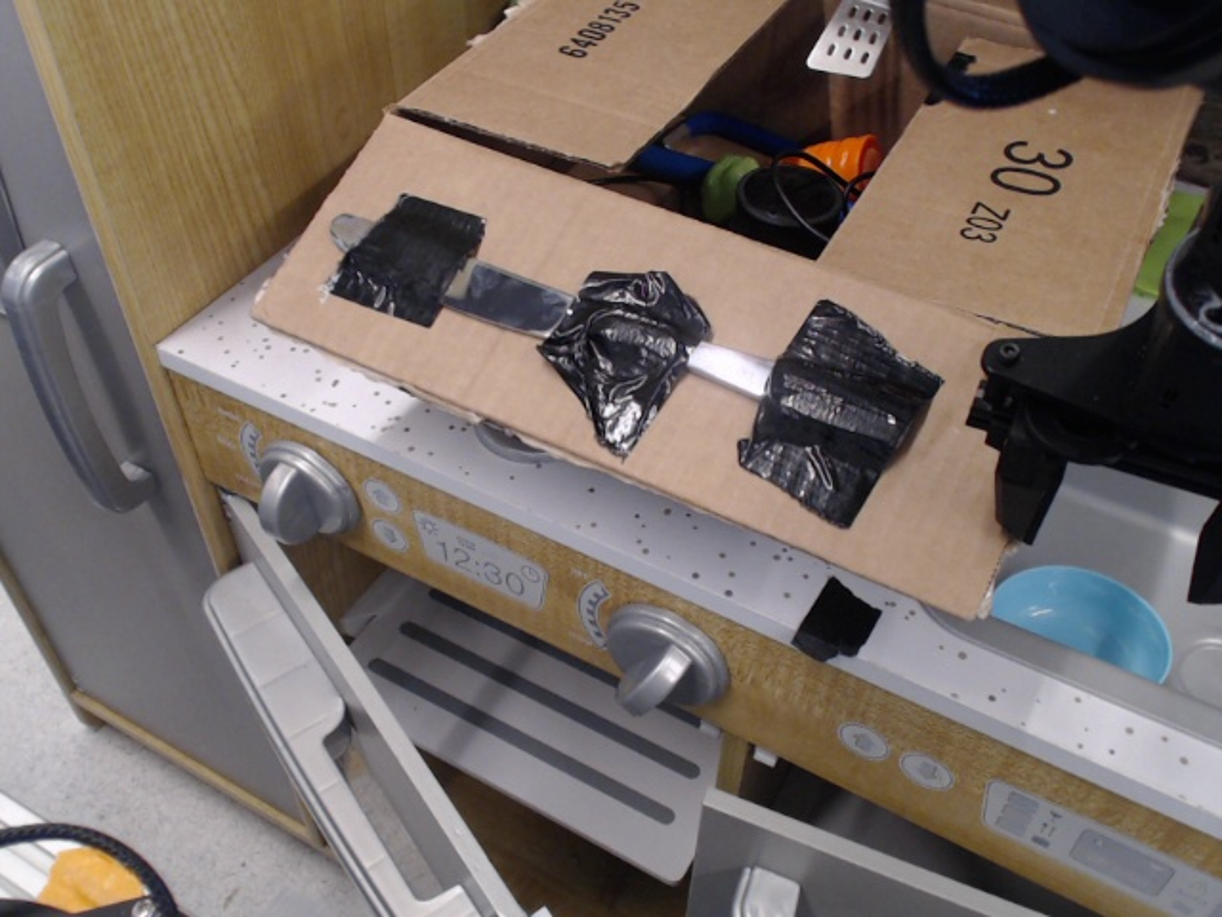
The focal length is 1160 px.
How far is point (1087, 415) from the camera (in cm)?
29.9
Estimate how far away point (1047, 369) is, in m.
0.30
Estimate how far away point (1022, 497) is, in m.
0.33
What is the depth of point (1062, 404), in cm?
30.1
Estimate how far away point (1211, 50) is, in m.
0.15
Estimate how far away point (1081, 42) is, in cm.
16.4
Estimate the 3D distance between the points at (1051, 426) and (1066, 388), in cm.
1.4
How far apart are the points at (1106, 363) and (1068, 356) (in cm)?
1.0
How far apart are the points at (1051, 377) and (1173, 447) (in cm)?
3.4
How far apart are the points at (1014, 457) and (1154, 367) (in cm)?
4.9
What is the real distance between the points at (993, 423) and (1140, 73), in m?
0.17
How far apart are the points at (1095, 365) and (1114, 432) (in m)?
0.02
